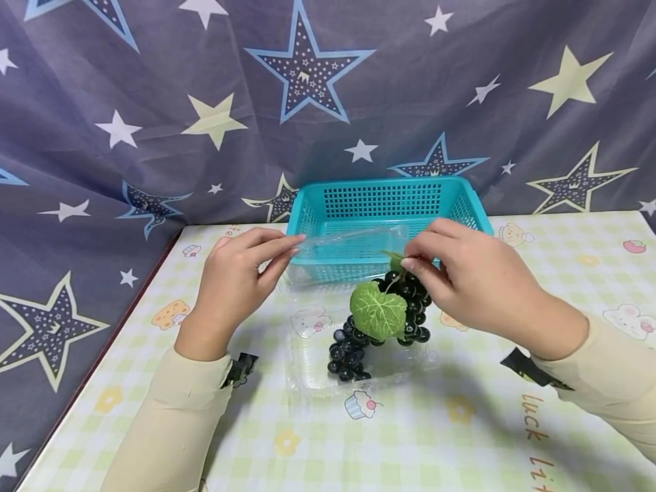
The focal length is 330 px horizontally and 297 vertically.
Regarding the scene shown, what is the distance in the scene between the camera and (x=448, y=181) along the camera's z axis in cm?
69.0

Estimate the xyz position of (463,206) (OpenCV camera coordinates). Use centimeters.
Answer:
(27.5, -8.9, 66.5)

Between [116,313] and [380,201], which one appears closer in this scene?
[116,313]

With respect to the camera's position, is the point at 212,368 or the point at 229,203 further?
the point at 229,203

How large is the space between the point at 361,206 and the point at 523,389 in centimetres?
48.2

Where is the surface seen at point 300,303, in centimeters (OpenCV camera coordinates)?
(-5.0, 11.6, 60.9)

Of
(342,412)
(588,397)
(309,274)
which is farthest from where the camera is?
(309,274)

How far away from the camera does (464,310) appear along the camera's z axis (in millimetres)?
290

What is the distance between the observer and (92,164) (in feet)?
1.784

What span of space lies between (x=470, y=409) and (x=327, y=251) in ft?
1.281

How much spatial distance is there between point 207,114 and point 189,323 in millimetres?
393

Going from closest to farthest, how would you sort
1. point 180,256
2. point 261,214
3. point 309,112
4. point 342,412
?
point 342,412
point 309,112
point 180,256
point 261,214

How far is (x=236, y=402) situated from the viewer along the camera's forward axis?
489mm

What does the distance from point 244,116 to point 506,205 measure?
560mm

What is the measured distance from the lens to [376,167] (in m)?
0.678

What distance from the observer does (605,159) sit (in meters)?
0.610

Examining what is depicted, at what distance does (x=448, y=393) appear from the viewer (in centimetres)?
46.0

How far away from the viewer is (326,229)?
75.6 cm

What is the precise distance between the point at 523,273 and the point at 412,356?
28.2 cm

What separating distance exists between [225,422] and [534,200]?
2.379 ft

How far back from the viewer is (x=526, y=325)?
10.65 inches

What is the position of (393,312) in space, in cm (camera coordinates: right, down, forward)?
(7.2, 8.1, 36.1)

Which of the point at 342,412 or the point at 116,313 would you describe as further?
the point at 116,313
